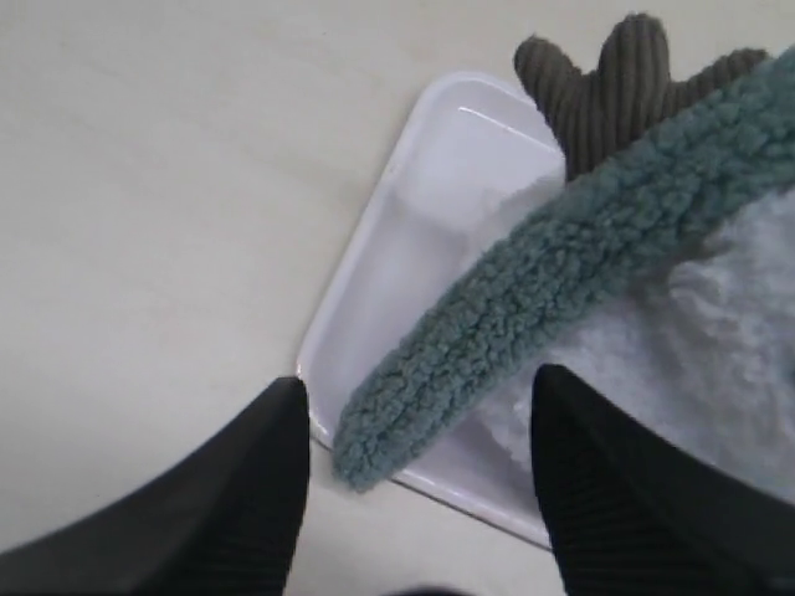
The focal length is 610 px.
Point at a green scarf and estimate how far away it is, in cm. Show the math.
Position in the image: (559, 286)
Endpoints: (531, 213), (597, 303)
Size in pixels = sqrt((597 - 531)^2 + (303 - 213)^2) = 112 px
Physical size ≈ 3.1 cm
Depth = focal length * physical size / size in pixels = 610 * 3.1 / 112 = 16.9 cm
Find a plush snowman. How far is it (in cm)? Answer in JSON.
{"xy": [727, 342], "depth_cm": 15.2}
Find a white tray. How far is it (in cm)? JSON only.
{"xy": [416, 237], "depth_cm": 28.9}
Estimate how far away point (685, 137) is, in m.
0.150
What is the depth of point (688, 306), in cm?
15.9
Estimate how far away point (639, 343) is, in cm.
17.0
